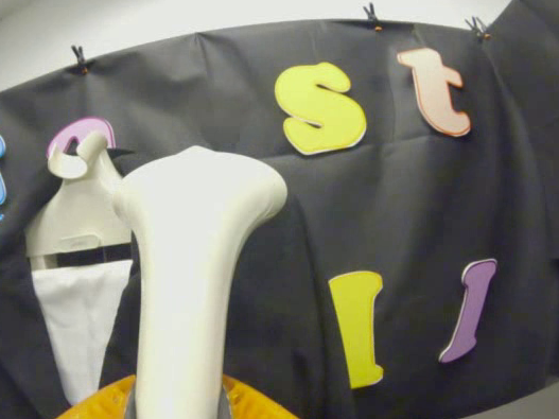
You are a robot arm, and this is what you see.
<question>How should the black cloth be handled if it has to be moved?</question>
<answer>Undo the clips along its top edge first, and support the cloth so it doesn't get pulled or creased.</answer>
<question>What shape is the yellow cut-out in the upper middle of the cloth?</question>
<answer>A curvy letter S</answer>
<question>What's the camera's distance to the spot at pixel (91, 46) in cm?</question>
<answer>Approx. 100.6 centimetres.</answer>
<question>Let me know the depth of the point at (182, 300). Use cm.</question>
<answer>Approx. 11.4 centimetres.</answer>
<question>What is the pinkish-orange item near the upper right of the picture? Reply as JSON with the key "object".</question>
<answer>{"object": "cut-out letter t"}</answer>
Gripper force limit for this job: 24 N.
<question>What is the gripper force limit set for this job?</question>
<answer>The gripper force limit for this job is 24 N.</answer>
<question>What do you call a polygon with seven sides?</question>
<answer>A polygon with seven sides is called a heptagon.</answer>
